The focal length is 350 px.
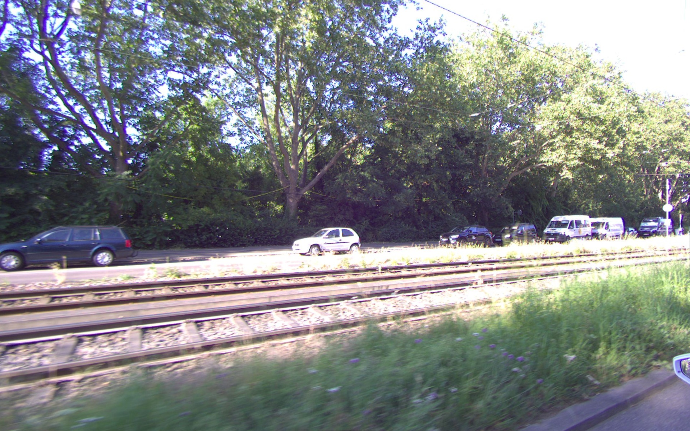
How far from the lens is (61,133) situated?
18.4 m

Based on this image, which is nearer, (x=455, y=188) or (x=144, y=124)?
(x=144, y=124)

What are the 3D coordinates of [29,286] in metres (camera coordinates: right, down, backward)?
(-6.45, 1.33, -7.18)

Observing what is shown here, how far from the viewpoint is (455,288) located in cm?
785

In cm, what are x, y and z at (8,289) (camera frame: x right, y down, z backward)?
(-611, 124, -638)

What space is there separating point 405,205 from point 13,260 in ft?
82.5

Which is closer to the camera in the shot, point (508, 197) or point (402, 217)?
point (402, 217)

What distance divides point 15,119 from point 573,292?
22466 mm

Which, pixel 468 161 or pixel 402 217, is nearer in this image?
pixel 402 217

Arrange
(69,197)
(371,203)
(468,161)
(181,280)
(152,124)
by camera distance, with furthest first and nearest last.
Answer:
(468,161)
(371,203)
(152,124)
(69,197)
(181,280)

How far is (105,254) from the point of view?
511 inches

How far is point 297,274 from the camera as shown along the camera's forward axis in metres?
9.29

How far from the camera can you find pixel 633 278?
579 centimetres

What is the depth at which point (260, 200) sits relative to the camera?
25.1 metres

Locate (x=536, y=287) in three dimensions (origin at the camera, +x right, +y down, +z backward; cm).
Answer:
(202, 72, -378)

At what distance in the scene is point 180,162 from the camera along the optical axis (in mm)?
18549

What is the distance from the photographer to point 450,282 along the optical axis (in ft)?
26.3

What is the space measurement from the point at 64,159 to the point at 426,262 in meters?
18.5

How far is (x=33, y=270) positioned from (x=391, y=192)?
2132 centimetres

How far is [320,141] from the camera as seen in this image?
101 feet

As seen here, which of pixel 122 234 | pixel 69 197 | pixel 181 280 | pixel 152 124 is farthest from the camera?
pixel 152 124

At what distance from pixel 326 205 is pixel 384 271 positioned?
16.3 metres

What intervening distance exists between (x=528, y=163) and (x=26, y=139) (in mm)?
36550
